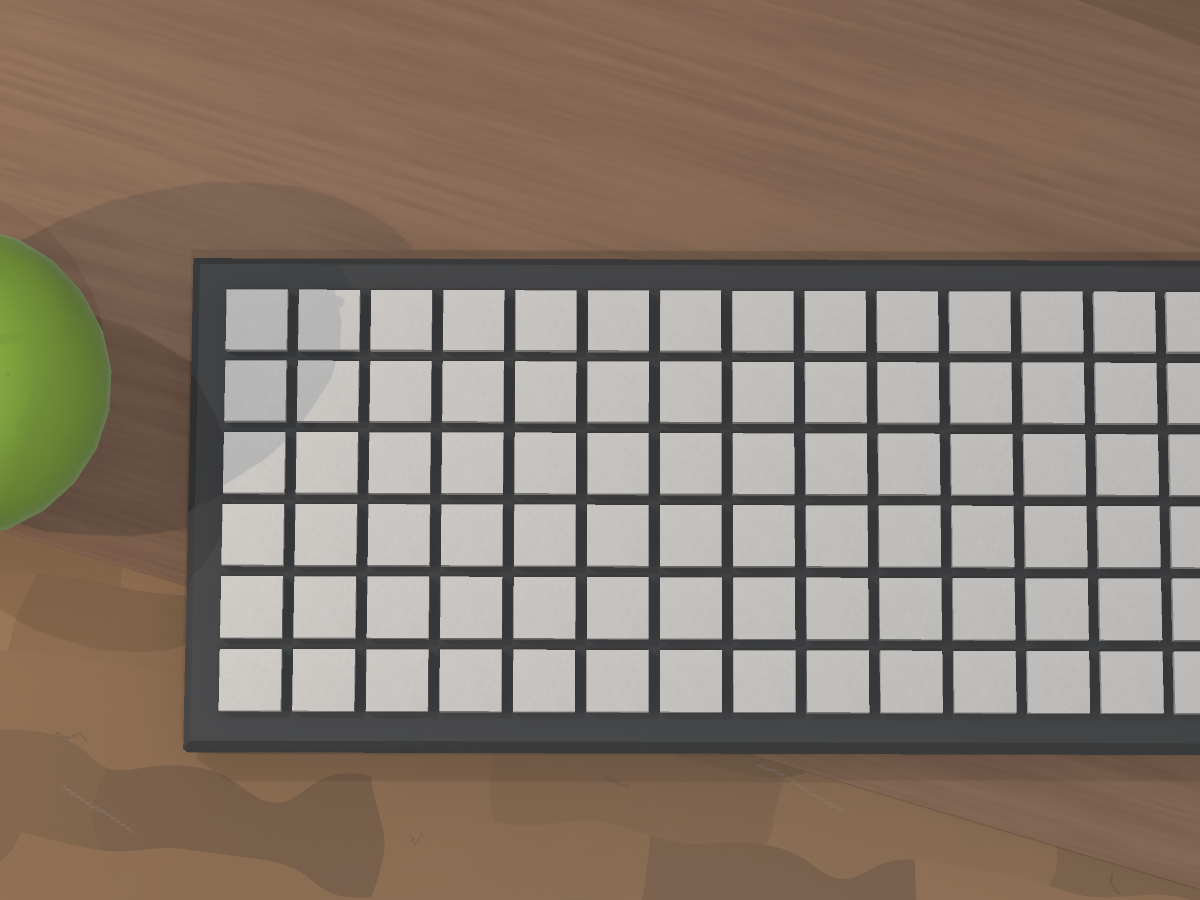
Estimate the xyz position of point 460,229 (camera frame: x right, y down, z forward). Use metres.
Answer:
(-0.037, -0.059, 1.032)

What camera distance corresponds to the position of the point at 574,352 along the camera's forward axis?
1.012 metres

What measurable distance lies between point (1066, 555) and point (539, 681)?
0.141 meters

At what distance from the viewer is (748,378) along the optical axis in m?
1.008

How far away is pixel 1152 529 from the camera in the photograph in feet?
3.284

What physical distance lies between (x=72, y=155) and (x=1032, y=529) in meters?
0.276

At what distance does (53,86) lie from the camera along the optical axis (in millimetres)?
1039

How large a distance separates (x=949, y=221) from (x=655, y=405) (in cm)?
9.6

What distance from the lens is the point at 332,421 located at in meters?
1.007

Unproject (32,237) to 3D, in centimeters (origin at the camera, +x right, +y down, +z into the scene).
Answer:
(-15.2, -5.7, 103.2)

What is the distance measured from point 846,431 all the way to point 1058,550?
2.49 inches

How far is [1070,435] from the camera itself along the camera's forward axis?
1.005m

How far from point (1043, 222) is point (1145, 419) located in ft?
0.209

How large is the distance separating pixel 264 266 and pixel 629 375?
10.1 cm

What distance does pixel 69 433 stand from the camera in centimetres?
96.9

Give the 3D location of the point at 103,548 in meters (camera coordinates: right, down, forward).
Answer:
(-0.131, 0.026, 1.018)

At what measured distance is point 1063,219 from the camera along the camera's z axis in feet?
3.386

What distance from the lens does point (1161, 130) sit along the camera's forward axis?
1.036 meters
